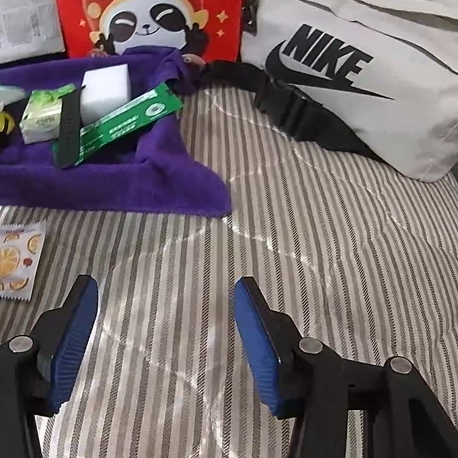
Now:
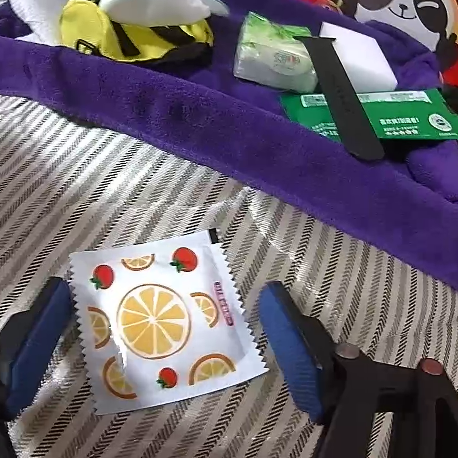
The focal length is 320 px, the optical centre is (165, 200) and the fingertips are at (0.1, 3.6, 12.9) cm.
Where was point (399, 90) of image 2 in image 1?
[135, 98]
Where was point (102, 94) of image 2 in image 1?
out of view
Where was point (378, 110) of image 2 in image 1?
[111, 123]
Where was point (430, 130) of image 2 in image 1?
[144, 119]
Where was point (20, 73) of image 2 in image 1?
out of view
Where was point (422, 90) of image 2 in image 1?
[152, 89]
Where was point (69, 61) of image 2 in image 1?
out of view
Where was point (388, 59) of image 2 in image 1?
[132, 76]
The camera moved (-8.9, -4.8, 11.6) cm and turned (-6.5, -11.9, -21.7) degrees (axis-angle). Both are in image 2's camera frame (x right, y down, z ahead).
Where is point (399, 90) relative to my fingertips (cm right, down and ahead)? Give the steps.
In image 1: (135, 98)
Lens distortion: too large to triangulate
Estimated depth ≈ 18.8 cm
Right of the camera ≈ 18.1 cm
Down from the camera ≈ -8.5 cm
From the fingertips = (right, down, depth) - fingertips = (18.1, -8.5, 18.8) - (0.1, 3.6, 12.9) = (18.0, -12.1, 5.9) cm
Is that point where the fingertips would close? no
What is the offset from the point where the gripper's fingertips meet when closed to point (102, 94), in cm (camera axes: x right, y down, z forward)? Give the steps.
In image 1: out of view, so can't triangulate
Estimated depth ≈ 15.8 cm
Right of the camera ≈ -3.3 cm
Down from the camera ≈ -5.5 cm
From the fingertips = (right, down, depth) - fingertips = (-3.3, -5.5, 15.8) - (0.1, 3.6, 12.9) = (-3.4, -9.1, 2.9) cm
Is that point where the fingertips would close? no
